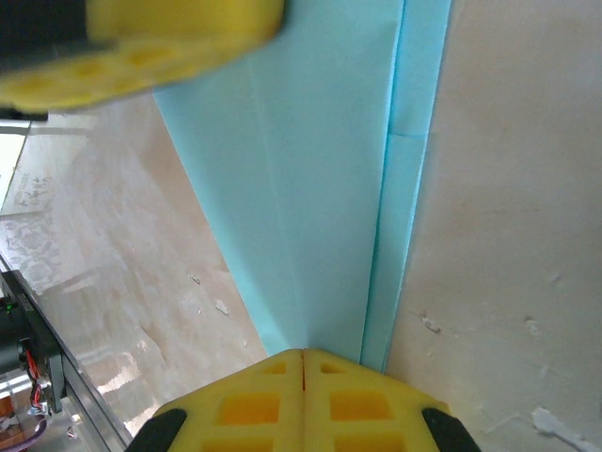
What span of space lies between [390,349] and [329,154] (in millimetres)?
43

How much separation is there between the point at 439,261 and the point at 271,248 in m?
0.045

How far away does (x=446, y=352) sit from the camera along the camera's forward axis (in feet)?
0.225

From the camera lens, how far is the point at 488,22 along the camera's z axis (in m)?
0.055

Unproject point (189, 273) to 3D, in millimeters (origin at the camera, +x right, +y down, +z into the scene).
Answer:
(-40, 15, 131)

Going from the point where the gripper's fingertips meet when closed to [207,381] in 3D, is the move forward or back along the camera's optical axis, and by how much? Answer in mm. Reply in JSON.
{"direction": "forward", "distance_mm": 43}

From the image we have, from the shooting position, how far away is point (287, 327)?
98 mm

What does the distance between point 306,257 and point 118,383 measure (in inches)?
7.24

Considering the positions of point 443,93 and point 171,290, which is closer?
point 443,93

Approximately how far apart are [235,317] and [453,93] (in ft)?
0.287

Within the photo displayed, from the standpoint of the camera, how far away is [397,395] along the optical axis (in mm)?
68

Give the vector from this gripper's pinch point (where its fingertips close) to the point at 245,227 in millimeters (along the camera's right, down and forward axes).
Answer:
(-16, -36, 11)

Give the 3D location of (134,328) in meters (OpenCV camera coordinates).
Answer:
(-0.080, 0.047, 0.178)

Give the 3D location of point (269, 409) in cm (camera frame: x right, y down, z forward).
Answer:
(-0.6, 3.4, 7.1)

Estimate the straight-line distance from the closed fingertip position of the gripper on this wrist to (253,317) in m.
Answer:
0.023

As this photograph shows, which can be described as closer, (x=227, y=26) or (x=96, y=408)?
(x=227, y=26)

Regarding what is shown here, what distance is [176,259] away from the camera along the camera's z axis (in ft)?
0.450

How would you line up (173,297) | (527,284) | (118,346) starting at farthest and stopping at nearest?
(118,346)
(173,297)
(527,284)

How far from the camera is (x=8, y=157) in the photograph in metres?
0.287

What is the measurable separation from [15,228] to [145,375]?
0.282 meters

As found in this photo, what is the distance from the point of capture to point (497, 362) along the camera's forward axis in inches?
2.45

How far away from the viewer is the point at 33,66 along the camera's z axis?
5.6 cm

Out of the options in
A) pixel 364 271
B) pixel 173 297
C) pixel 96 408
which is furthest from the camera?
pixel 96 408

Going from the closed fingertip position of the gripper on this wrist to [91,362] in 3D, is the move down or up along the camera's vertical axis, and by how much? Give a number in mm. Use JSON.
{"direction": "down", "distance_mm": 53}

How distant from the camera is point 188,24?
64mm

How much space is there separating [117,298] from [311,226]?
0.146 meters

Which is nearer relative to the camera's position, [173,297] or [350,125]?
[350,125]
